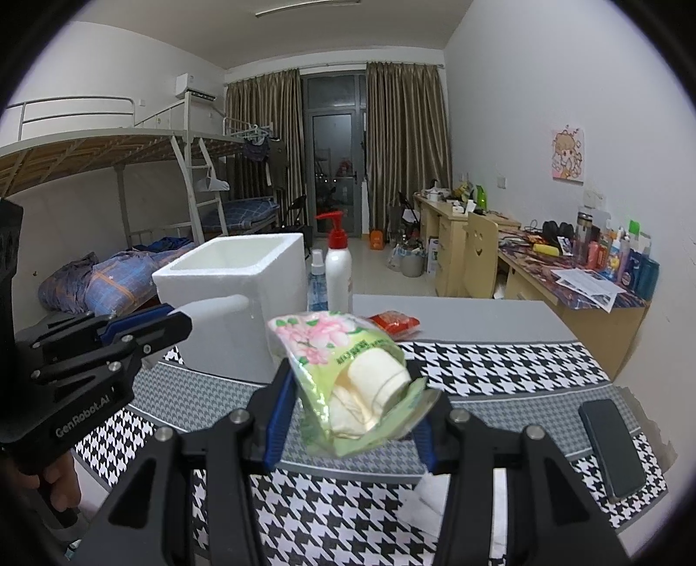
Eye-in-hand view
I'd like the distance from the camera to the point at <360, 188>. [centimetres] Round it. 377 cm.
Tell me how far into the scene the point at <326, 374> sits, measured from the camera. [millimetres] Estimated at 103 mm.
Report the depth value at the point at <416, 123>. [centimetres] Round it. Roughly 309 cm from the viewpoint.
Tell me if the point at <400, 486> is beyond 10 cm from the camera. Yes
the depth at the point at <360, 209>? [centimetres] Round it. Roughly 390 cm.
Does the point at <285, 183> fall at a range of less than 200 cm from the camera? No
